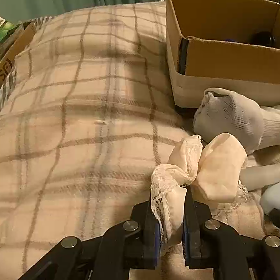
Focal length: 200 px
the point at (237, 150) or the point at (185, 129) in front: the point at (237, 150)
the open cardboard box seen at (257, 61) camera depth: 16 centimeters
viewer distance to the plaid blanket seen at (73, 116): 20 centimeters
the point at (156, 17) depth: 36 centimeters
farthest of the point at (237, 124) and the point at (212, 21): the point at (212, 21)
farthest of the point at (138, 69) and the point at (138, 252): the point at (138, 69)
